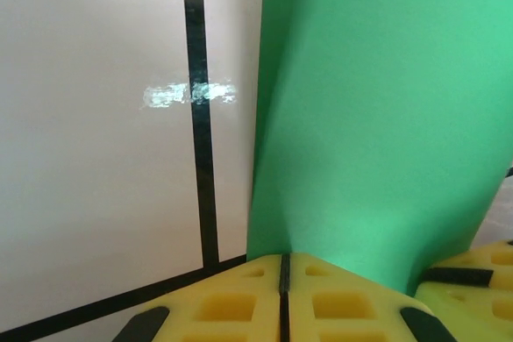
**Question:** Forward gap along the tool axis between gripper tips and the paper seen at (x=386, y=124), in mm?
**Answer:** 23

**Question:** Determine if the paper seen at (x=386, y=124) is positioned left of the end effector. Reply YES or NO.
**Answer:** NO

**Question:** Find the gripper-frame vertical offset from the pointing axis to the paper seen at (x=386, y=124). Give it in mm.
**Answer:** 33 up

